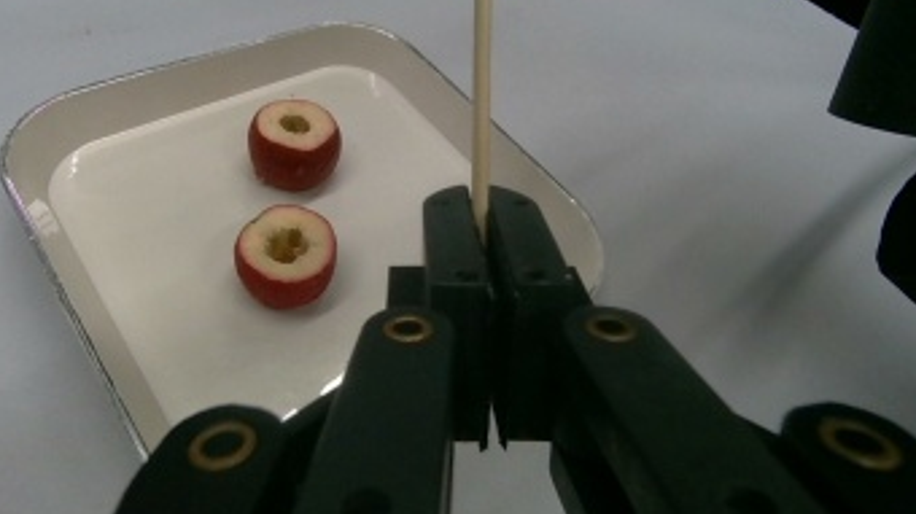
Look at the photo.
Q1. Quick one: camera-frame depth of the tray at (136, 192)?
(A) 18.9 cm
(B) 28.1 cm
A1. A

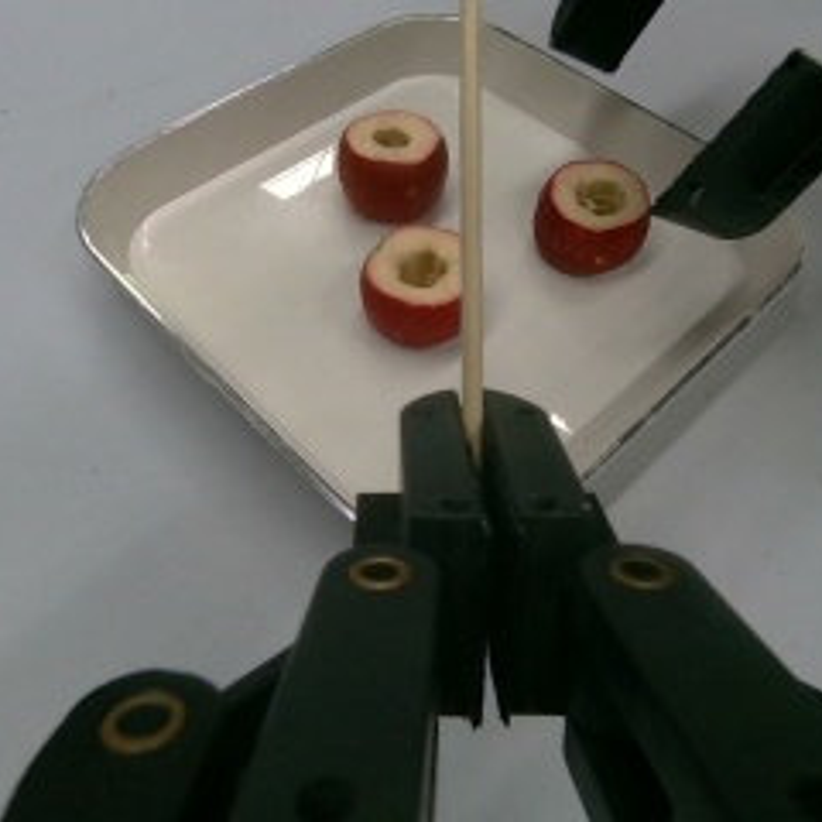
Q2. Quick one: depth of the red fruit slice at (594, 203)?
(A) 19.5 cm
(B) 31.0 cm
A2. A

